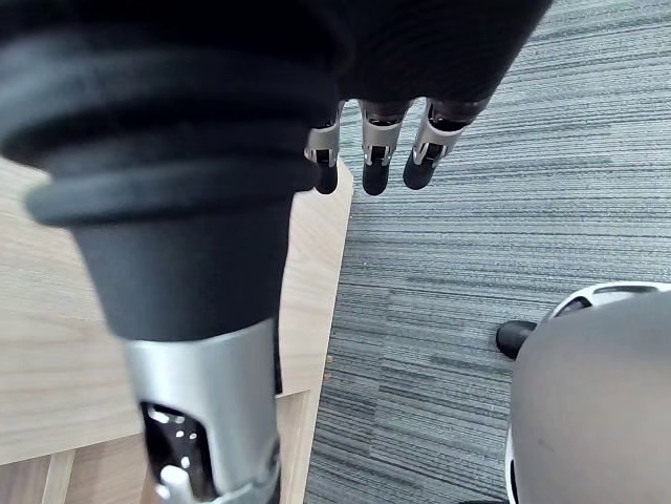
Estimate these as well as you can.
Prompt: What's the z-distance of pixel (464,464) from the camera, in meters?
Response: Approx. 0.526 meters.

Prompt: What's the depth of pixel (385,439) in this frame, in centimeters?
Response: Approx. 58.7 centimeters.

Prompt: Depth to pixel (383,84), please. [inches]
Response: Approx. 3.0 inches.

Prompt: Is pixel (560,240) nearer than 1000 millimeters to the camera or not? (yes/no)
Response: Yes.

